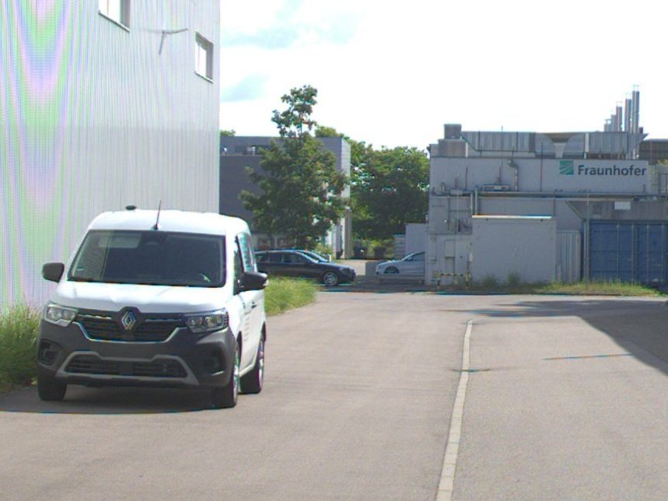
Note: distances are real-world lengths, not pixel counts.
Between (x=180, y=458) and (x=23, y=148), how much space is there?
2055cm

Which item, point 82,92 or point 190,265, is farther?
point 82,92

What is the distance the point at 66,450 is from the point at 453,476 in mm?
2867

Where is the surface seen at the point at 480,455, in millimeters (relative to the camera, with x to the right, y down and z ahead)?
(1108, 1534, 20032)

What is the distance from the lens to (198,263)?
86.1ft

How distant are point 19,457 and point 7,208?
19.5 meters

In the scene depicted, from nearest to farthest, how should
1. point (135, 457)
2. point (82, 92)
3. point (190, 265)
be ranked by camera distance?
point (135, 457) → point (190, 265) → point (82, 92)

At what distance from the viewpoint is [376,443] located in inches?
827

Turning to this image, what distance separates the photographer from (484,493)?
17178 millimetres

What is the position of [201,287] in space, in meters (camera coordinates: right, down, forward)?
(-1.21, 0.34, 24.42)

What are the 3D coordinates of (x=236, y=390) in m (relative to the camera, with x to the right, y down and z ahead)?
(-0.88, 1.27, 24.38)

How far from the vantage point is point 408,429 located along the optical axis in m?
22.2

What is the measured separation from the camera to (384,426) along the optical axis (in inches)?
893

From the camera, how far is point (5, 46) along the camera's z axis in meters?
37.6

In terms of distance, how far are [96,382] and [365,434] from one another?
11.7ft

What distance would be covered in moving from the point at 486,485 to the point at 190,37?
137ft

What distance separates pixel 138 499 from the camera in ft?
52.5

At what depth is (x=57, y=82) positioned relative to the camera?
4192 cm

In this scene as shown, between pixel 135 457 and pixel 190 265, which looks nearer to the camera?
pixel 135 457

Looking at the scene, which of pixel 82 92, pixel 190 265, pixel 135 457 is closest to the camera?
pixel 135 457

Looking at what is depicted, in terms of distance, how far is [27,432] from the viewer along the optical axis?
20.5 meters

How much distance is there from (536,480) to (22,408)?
6.75 meters
